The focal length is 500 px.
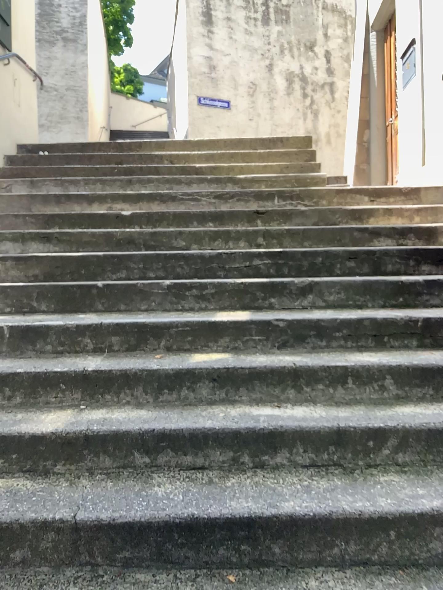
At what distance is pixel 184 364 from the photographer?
214cm

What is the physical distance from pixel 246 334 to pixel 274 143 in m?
2.97

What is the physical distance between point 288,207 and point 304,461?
88.3 inches

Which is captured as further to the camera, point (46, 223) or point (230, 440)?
point (46, 223)

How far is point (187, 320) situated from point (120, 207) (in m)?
1.52

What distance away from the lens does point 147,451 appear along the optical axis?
175cm

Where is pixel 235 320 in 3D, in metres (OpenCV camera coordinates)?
(0.06, 0.14, 2.48)

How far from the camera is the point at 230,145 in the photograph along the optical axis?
485 cm

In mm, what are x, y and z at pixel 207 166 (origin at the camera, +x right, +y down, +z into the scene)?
(-132, -1141, 4441)

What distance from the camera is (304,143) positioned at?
479 centimetres

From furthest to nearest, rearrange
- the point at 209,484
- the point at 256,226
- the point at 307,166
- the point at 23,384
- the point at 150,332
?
1. the point at 307,166
2. the point at 256,226
3. the point at 150,332
4. the point at 23,384
5. the point at 209,484

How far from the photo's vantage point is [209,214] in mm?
3525

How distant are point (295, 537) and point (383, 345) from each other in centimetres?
108

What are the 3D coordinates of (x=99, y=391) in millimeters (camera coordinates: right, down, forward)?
(-509, 408, 2051)

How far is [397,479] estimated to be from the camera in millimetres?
1619

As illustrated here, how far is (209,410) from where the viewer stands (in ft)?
6.27

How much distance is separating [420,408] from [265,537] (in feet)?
2.67

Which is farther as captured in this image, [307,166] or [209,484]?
[307,166]

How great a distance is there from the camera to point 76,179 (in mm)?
4180

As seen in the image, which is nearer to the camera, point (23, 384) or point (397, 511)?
point (397, 511)

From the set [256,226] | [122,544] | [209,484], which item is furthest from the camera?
[256,226]

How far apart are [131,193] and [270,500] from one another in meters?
2.90

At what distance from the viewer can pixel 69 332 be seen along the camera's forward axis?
7.92ft
